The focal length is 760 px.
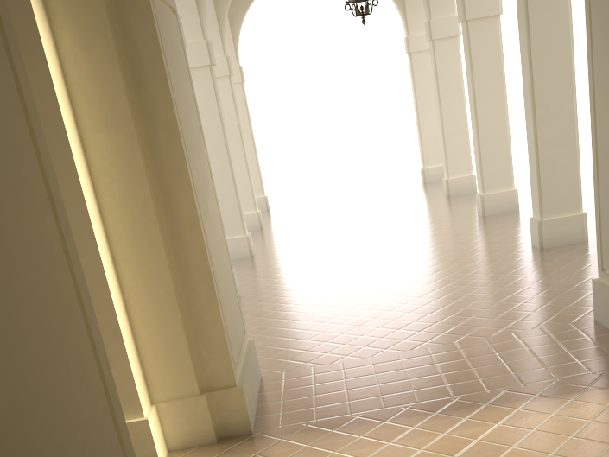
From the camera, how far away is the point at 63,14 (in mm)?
5771

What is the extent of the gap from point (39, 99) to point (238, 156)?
43.7ft

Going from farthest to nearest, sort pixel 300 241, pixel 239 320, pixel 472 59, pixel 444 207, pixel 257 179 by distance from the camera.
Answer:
1. pixel 257 179
2. pixel 444 207
3. pixel 300 241
4. pixel 472 59
5. pixel 239 320

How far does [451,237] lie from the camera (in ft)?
44.6

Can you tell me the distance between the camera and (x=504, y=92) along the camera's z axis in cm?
1489

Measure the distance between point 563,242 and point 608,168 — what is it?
451cm

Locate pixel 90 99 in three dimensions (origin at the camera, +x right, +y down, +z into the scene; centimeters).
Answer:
(-154, -90, 585)

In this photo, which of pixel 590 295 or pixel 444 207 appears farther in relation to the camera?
pixel 444 207

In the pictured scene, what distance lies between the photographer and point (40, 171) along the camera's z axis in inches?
109

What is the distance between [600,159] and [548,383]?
7.47 feet

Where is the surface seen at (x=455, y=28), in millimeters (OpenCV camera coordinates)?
(3483, -4501, 18406)

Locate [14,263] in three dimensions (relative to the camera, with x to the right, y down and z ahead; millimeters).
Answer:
(-870, 108, 2346)

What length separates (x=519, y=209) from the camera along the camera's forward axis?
1526cm

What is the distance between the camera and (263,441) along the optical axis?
19.8ft

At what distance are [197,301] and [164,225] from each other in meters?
0.64

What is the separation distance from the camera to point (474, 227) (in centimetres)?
1413

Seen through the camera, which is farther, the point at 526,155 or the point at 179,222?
the point at 526,155

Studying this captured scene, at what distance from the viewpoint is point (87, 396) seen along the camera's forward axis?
8.81 feet

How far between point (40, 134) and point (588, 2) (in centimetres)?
574

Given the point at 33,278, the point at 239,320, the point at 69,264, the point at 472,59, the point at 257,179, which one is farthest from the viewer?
the point at 257,179

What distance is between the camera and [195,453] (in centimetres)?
604

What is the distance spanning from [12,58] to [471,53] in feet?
42.5

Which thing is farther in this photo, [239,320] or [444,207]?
[444,207]
